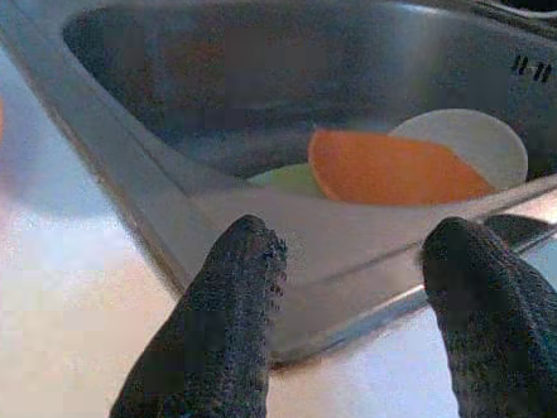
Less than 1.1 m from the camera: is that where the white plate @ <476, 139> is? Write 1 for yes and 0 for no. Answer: 1
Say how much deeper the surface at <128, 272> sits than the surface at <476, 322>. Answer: About 0.091 m.
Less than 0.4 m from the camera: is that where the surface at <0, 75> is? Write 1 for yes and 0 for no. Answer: 1
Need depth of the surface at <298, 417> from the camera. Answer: About 0.127 m.
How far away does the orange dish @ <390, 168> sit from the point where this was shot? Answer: About 0.492 m.
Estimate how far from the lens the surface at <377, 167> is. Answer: About 0.487 m.
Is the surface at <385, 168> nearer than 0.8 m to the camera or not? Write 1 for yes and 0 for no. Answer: 1
